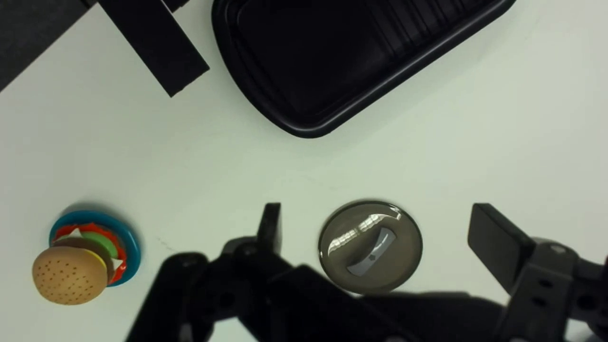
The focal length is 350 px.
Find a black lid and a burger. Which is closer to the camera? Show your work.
Black lid: at (370, 247), depth ≈ 38.2 cm
Burger: at (71, 275), depth ≈ 33.0 cm
Comparison: 33.0 < 38.2
Closer to the camera: burger
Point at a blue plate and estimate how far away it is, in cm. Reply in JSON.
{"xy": [134, 251], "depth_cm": 38.8}
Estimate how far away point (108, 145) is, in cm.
36.5
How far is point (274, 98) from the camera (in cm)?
32.5
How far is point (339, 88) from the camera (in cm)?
33.5
